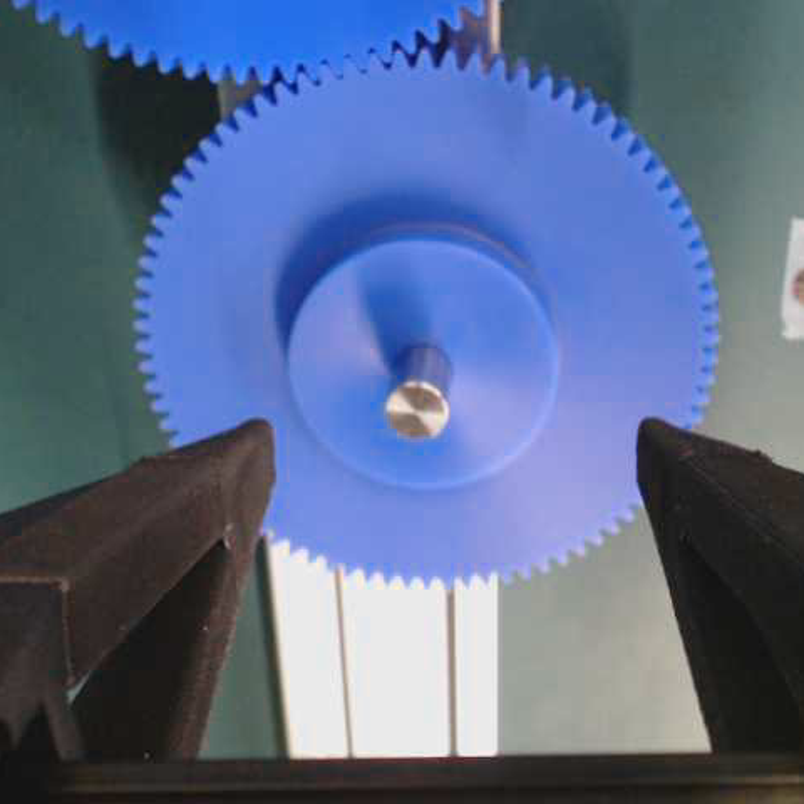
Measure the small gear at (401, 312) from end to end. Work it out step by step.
True size: about 12.2 cm
Edges: (141, 277), (714, 356)
Size in the image = sqrt((714 - 141)^2 + (356 - 277)^2) = 578 px
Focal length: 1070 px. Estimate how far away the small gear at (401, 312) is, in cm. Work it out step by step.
Depth = focal length * true size / size in the image = 1070 * 12.2 / 578 = 22.6 cm
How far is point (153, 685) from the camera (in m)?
0.128
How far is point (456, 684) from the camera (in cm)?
31.9
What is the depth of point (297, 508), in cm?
24.6
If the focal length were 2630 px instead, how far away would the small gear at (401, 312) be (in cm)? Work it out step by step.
Depth = focal length * true size / size in the image = 2630 * 12.2 / 578 = 55.5 cm
